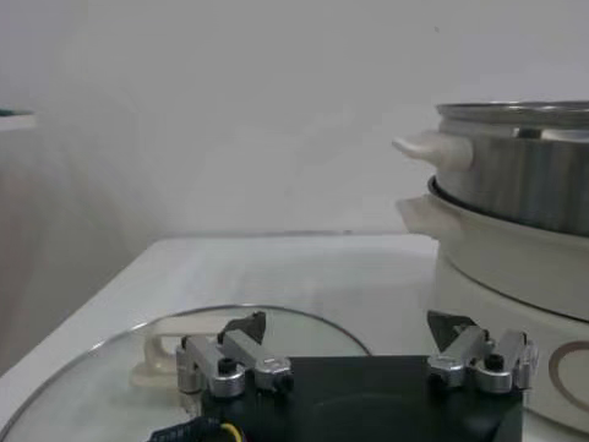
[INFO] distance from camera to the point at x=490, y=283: 29 cm
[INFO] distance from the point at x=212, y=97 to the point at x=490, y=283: 51 cm
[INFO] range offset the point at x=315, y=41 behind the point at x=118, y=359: 22 cm
